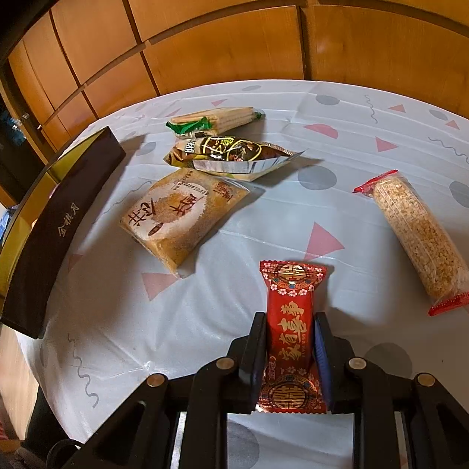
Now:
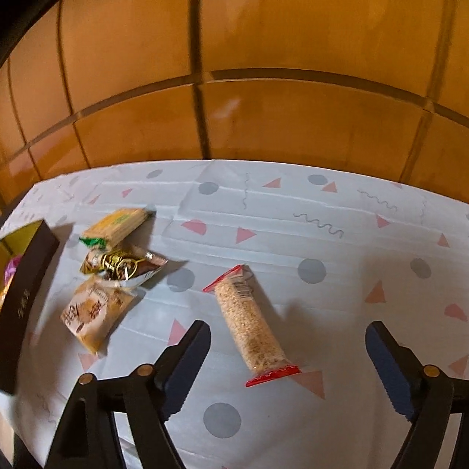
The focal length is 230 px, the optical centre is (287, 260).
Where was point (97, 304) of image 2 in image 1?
[189, 197]
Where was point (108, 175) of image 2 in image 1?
[187, 95]
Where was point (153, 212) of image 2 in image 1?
[261, 115]
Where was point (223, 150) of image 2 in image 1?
[328, 75]
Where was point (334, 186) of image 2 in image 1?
[456, 124]
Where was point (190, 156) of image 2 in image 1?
[291, 77]
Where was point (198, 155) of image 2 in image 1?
[301, 77]
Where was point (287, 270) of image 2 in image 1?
[441, 188]
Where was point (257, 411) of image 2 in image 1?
[433, 353]
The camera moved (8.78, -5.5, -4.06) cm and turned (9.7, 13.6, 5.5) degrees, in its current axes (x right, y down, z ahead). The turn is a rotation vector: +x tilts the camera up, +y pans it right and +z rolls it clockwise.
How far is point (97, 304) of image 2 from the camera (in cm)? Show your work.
Same point in image 1: (189, 197)
Lens distortion: too large to triangulate
Estimated depth ~ 16.9 cm
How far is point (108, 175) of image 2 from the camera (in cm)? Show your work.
Same point in image 1: (187, 95)
Lens distortion: too large to triangulate
Estimated depth ~ 34.6 cm
